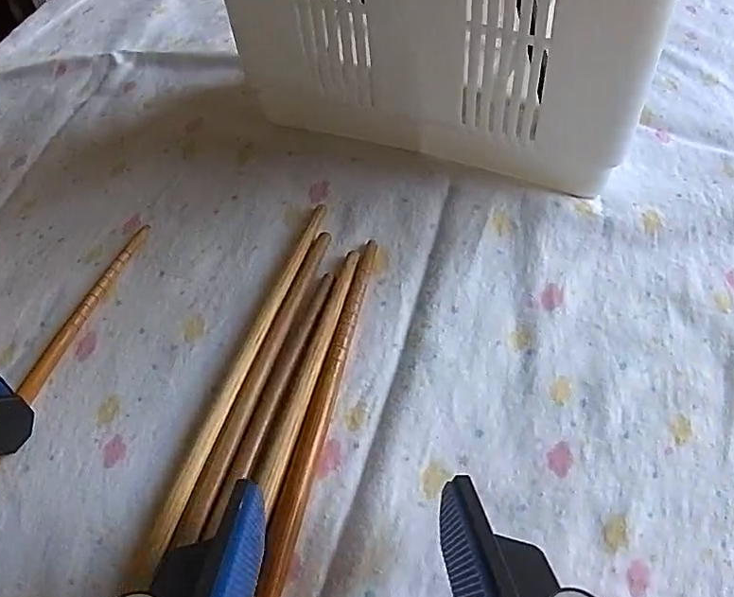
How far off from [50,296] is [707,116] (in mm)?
270

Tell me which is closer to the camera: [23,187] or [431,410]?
[431,410]

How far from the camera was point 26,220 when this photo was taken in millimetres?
204

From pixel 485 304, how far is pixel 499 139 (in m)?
0.055

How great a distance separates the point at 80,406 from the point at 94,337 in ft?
0.078

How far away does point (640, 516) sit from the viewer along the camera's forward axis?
0.430 ft

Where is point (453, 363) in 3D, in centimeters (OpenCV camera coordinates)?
(2.4, 1.8, 15.8)

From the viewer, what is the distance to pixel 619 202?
0.185m

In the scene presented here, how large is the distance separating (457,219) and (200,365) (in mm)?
91

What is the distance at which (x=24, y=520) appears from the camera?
0.139m

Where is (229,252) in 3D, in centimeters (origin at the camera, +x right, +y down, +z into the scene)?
(-4.4, -1.5, 18.4)

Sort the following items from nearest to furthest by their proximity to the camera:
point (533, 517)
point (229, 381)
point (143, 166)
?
point (533, 517) < point (229, 381) < point (143, 166)

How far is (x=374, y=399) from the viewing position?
0.154 m

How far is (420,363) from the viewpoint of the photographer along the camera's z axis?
0.518 feet

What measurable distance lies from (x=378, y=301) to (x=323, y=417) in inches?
1.54

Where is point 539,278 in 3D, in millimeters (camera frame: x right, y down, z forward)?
(52, -7, 171)

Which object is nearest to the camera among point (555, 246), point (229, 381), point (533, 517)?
point (533, 517)

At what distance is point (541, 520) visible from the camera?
0.133 metres

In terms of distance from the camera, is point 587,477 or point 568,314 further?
point 568,314

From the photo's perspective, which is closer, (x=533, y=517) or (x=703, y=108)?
(x=533, y=517)

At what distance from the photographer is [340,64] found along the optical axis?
0.589 feet

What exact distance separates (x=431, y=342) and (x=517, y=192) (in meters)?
0.063

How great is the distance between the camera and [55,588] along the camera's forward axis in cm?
12.8
